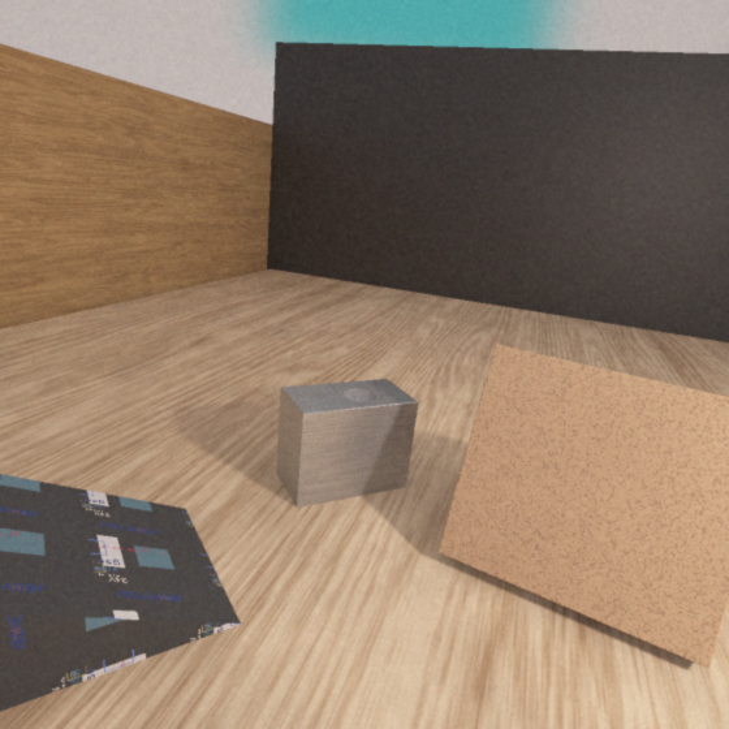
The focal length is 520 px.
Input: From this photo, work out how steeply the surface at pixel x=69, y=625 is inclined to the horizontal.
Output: 90°.
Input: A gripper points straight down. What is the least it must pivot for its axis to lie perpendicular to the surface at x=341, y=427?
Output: 90°.
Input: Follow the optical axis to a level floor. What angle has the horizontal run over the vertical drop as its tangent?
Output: 71°.
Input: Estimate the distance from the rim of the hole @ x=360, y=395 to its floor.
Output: 3 millimetres.
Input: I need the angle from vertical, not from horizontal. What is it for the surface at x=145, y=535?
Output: 63°.
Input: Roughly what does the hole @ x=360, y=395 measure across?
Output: 23 millimetres.
